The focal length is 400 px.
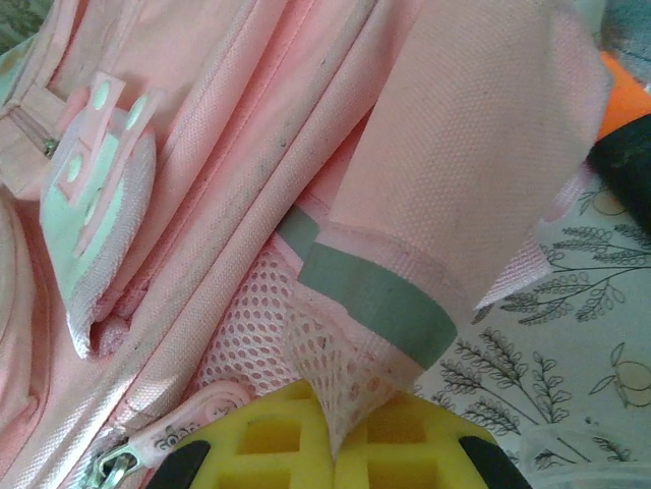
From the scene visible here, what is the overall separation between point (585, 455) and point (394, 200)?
0.374 ft

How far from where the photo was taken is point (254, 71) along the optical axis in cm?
11.3

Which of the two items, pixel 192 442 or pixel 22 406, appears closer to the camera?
pixel 192 442

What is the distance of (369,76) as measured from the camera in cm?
9.5

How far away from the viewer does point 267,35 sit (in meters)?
0.110

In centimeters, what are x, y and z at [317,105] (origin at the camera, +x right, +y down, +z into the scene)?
(-0.3, -3.4, 9.7)

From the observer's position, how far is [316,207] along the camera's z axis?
103 mm

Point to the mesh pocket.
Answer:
(326, 361)

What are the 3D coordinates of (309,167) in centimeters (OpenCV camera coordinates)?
(-0.5, -1.9, 10.0)

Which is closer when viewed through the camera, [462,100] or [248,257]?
[462,100]

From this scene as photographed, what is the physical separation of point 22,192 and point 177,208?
14.2 cm

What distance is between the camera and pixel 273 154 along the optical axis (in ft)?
0.329

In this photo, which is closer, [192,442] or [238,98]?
[192,442]

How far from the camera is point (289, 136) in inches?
3.90

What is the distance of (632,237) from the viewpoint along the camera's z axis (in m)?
0.137

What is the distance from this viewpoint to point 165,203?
11.5cm

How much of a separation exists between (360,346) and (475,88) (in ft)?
0.161

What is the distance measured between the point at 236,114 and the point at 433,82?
0.064 meters
